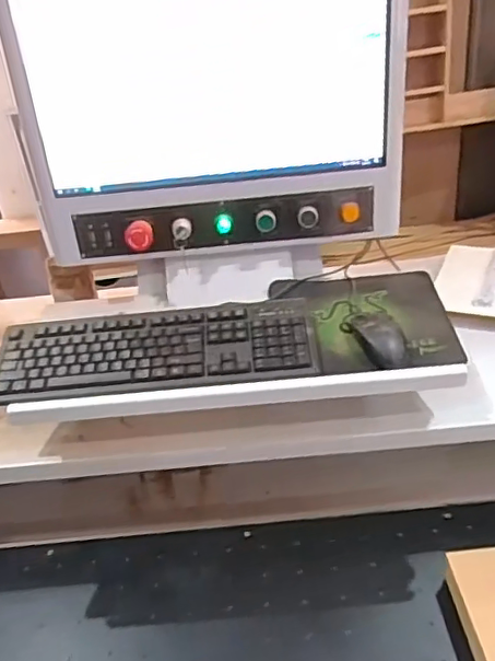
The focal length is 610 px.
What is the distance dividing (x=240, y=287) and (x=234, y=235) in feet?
0.266

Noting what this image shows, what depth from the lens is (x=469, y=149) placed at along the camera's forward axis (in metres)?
2.089

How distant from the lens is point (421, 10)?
6.595 feet

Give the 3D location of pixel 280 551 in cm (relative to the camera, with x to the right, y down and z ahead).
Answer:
(4.6, 30.9, 83.3)

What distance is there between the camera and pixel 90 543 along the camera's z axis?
2.930 feet

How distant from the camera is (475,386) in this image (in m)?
0.899

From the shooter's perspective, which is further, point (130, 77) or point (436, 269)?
point (436, 269)

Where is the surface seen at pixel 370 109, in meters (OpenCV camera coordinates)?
(0.170, -0.301, 0.859)

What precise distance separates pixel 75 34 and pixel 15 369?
17.47 inches

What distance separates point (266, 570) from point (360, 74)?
2.229 ft

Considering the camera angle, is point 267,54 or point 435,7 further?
point 435,7

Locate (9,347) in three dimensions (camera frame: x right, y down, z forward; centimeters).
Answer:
(-33.5, 2.5, 85.4)

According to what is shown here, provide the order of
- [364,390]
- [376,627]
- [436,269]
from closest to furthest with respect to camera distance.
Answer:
[376,627]
[364,390]
[436,269]

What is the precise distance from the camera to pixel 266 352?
81.3cm

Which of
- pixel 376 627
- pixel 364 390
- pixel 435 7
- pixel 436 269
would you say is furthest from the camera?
pixel 435 7

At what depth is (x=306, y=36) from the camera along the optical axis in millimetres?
827

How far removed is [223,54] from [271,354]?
404 millimetres

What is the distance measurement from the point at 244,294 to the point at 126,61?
0.363 metres

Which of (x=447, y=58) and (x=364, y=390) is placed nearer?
(x=364, y=390)

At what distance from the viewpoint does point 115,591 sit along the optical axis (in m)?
0.816

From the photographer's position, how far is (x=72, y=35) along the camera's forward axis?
0.812 m

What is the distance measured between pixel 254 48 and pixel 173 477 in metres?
0.779

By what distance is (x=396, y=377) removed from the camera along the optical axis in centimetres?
78.5
